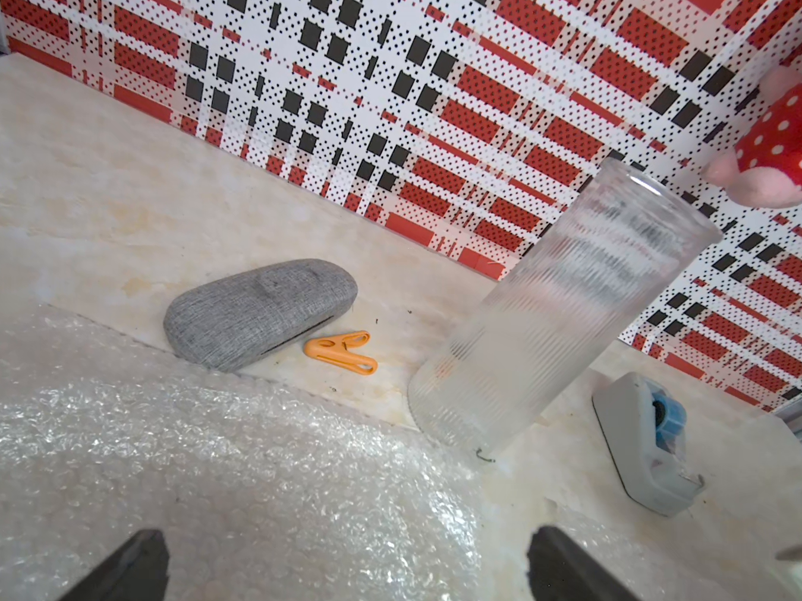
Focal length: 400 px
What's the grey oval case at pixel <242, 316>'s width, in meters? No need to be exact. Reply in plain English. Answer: The true width of the grey oval case at pixel <242, 316> is 0.06 meters.
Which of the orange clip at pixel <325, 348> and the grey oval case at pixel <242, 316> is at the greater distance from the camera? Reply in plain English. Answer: From the camera's viewpoint, the farther of the orange clip at pixel <325, 348> and the grey oval case at pixel <242, 316> is the orange clip.
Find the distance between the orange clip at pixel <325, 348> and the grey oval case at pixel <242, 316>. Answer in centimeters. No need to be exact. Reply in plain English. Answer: The actual distance between the orange clip at pixel <325, 348> and the grey oval case at pixel <242, 316> is close to 7 centimeters.
